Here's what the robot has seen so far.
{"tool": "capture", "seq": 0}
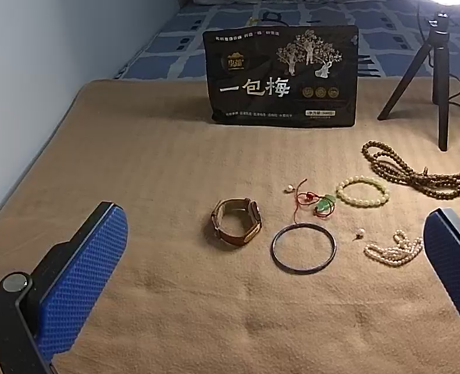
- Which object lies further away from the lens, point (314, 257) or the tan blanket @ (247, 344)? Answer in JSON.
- {"answer": "point (314, 257)"}
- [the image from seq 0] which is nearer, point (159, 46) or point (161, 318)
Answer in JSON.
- {"answer": "point (161, 318)"}
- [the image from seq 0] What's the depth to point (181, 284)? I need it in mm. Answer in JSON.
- {"answer_mm": 377}
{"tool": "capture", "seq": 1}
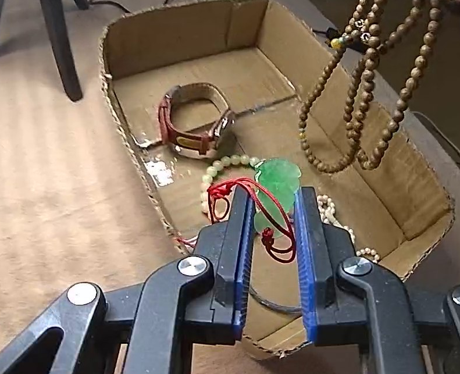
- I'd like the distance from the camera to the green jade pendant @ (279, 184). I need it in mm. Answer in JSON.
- {"answer_mm": 129}
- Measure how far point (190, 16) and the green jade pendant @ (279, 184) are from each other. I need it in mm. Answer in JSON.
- {"answer_mm": 222}
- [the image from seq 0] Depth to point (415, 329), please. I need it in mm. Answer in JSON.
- {"answer_mm": 300}
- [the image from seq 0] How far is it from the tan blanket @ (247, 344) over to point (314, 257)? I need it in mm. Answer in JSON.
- {"answer_mm": 122}
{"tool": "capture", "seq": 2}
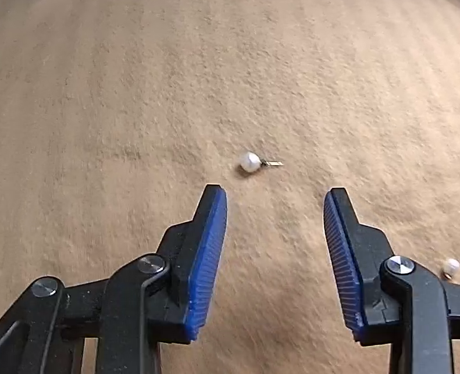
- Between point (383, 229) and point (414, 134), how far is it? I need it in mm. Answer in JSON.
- {"answer_mm": 62}
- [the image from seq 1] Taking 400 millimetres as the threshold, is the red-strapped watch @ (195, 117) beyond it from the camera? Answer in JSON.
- {"answer": false}
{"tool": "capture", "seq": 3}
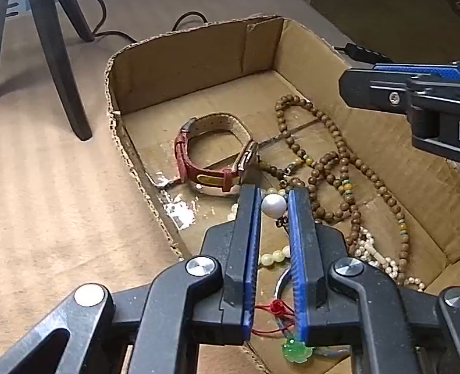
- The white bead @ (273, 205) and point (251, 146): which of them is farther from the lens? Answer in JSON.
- {"answer": "point (251, 146)"}
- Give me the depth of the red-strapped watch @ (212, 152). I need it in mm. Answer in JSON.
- {"answer_mm": 271}
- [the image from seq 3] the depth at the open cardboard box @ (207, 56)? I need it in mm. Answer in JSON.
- {"answer_mm": 289}
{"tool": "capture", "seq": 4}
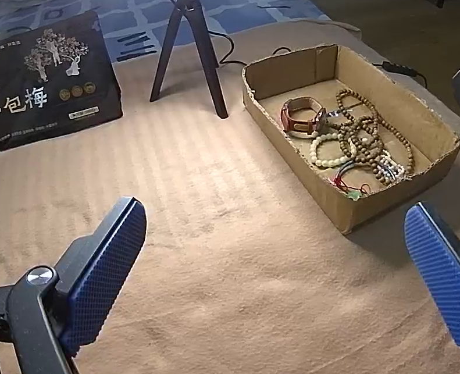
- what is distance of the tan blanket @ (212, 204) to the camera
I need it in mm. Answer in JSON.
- {"answer_mm": 400}
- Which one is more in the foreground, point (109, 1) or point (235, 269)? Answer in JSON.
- {"answer": "point (235, 269)"}
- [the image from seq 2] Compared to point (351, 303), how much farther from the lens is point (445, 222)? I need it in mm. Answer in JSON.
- {"answer_mm": 82}
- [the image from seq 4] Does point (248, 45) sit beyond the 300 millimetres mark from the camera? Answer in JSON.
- {"answer": true}
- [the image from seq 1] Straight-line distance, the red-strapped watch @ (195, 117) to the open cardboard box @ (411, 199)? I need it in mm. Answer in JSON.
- {"answer_mm": 184}
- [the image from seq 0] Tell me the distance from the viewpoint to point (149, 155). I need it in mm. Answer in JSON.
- {"answer_mm": 542}
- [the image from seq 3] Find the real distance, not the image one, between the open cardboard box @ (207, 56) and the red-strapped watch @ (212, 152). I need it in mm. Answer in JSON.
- {"answer_mm": 85}
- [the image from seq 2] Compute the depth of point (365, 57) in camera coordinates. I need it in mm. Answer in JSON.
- {"answer_mm": 200}
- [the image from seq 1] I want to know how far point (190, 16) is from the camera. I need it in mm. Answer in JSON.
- {"answer_mm": 287}
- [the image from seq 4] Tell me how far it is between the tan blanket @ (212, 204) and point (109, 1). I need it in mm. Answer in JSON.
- {"answer_mm": 800}
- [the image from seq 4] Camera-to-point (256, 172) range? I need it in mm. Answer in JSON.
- {"answer_mm": 424}
